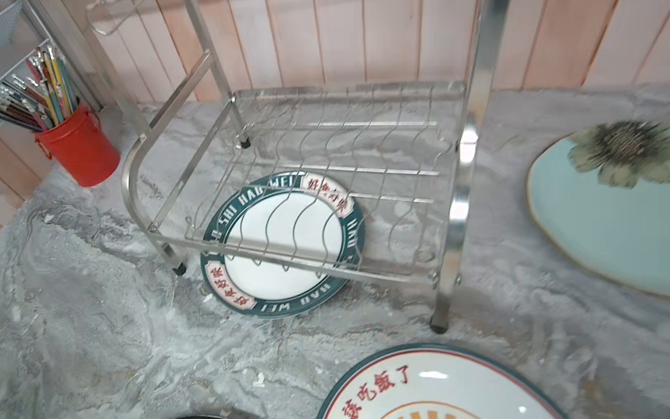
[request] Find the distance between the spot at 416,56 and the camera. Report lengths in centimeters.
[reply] 57.4
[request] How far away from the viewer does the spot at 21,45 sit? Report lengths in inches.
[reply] 22.8
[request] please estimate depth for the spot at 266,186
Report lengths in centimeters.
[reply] 47.7
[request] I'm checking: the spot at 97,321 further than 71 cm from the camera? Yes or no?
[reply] No.
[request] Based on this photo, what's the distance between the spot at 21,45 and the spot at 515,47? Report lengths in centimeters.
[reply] 81.0
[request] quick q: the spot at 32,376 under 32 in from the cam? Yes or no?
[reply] Yes.
